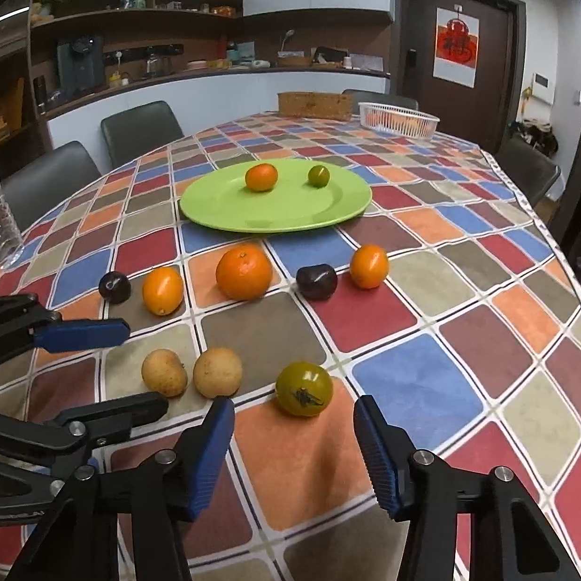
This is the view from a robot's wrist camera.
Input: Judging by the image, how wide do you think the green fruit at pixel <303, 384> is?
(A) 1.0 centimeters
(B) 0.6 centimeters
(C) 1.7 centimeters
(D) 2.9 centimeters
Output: (D) 2.9 centimeters
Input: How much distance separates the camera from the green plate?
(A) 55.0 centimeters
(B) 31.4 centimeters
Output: (B) 31.4 centimeters
